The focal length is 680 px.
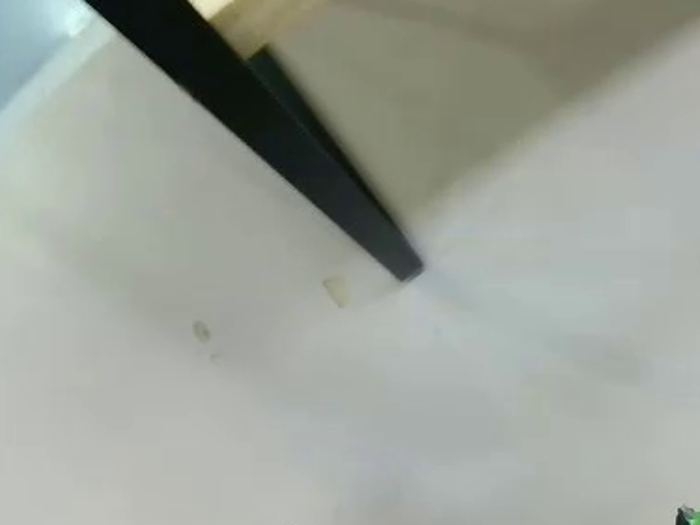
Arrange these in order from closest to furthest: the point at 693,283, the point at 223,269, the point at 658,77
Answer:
the point at 693,283, the point at 658,77, the point at 223,269

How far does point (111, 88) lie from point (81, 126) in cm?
2.4

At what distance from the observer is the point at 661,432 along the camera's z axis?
8.42 inches

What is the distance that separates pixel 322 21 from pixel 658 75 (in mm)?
147

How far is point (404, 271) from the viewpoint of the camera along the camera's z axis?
0.819ft

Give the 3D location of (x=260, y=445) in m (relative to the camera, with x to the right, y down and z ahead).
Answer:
(-0.036, 0.070, 0.257)

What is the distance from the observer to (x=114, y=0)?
0.289 feet

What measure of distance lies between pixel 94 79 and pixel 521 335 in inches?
9.79

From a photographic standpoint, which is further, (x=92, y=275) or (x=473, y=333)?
(x=92, y=275)

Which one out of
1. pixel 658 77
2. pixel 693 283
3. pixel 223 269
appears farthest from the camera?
pixel 223 269

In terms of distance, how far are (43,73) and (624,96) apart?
5.726 feet

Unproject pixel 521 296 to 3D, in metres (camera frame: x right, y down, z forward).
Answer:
(0.062, 0.012, 0.240)

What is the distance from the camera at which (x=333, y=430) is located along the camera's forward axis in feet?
0.819

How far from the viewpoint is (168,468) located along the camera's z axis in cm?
26.6

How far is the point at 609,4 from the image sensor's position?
0.845ft

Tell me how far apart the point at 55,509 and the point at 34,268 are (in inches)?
4.54

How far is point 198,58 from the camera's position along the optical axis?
10.8cm

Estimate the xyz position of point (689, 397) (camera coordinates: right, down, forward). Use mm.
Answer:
(119, 46, 214)

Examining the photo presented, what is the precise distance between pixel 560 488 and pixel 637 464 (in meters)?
0.029

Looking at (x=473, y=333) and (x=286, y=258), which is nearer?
(x=473, y=333)

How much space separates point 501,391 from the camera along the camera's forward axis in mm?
234

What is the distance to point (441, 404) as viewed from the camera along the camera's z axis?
24.0cm

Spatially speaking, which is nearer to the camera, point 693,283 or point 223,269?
point 693,283
